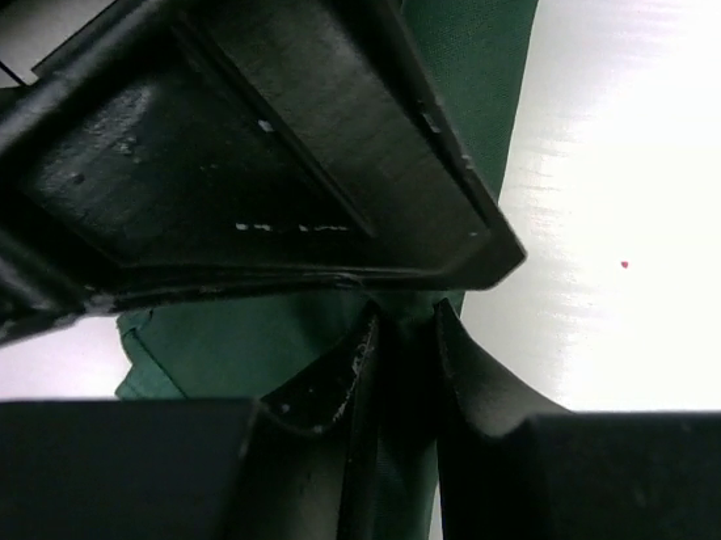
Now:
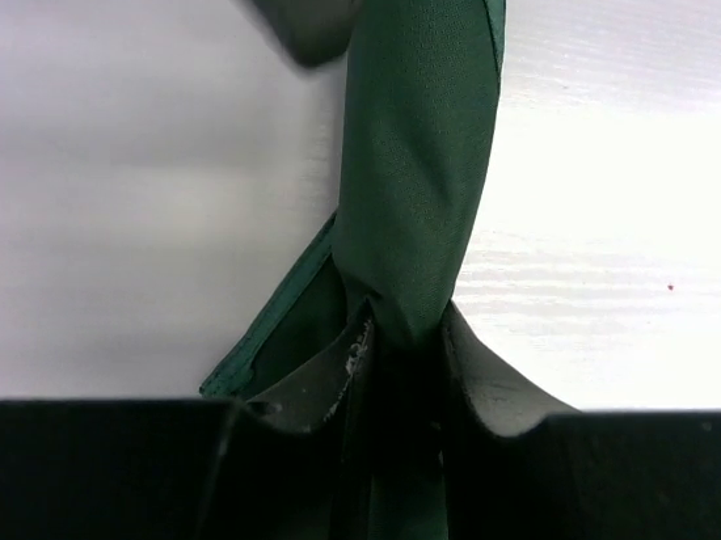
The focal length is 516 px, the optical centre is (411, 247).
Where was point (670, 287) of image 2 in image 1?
[625, 265]
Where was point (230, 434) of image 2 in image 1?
on the gripper
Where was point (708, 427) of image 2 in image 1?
on the gripper
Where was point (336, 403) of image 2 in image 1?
on the gripper
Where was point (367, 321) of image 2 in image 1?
on the gripper
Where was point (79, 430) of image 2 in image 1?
on the gripper
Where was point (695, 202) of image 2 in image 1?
[670, 163]
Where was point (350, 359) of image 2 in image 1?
on the gripper
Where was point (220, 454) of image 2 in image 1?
on the gripper
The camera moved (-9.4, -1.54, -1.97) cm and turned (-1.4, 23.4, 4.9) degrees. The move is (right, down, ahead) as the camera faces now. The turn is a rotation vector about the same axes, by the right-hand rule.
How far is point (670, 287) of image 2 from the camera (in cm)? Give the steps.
In image 1: (625, 265)
Lens distortion: small
Without the rotation = (625, 265) rotated by (1.4, -23.4, -4.9) degrees = (403, 243)
Disparity in x = 403 - 670 = -267 px
Pixels from centre = 403 - 411 = -8 px
Depth = (focal length · move right - pixels from centre · move ahead) / disparity = (516 · (-9.4) - (-8) · (-1.97)) / (-267) = (-4850.4 - 15.76) / (-267) = -4866.16 / (-267) = 18.2 cm
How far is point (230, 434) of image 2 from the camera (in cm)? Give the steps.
In image 1: it moves with the camera, so can't triangulate
Depth by eye ≈ 3.3 cm
